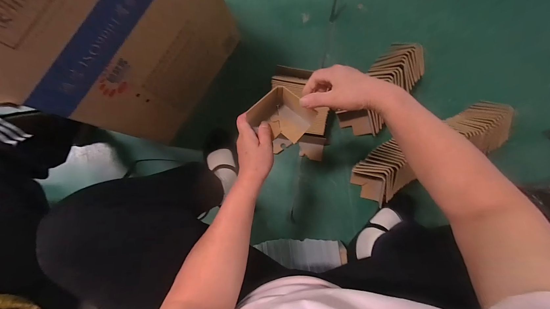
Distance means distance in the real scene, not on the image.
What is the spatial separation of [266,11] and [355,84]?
0.586 meters

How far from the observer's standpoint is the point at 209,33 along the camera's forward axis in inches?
23.02

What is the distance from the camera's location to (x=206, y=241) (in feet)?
1.071

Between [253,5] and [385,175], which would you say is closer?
[385,175]

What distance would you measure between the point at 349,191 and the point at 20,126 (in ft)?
2.533

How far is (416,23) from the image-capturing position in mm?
886

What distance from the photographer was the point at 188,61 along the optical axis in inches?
22.39

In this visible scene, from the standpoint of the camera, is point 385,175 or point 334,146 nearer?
point 385,175

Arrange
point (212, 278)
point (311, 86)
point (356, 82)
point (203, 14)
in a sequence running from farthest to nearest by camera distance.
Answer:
point (203, 14), point (311, 86), point (356, 82), point (212, 278)

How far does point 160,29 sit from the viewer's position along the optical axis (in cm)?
46.1

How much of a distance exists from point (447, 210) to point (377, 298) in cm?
14.5

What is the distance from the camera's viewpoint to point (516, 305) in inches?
6.94

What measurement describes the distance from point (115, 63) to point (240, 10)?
0.524m

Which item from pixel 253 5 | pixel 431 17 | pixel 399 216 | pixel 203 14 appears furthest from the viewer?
pixel 431 17

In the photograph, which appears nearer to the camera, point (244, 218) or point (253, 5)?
point (244, 218)

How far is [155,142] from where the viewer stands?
688mm

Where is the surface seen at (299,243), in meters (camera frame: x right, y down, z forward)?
(0.059, 0.215, 0.563)

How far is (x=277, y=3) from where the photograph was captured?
2.412 feet

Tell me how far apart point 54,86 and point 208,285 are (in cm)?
37.2

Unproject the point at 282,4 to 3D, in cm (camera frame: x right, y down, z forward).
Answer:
(2.2, -47.0, 73.4)

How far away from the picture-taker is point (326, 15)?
71.9cm

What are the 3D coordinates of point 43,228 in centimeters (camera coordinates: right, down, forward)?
(-26.1, 8.3, 26.4)

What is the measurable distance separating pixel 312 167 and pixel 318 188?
0.201ft
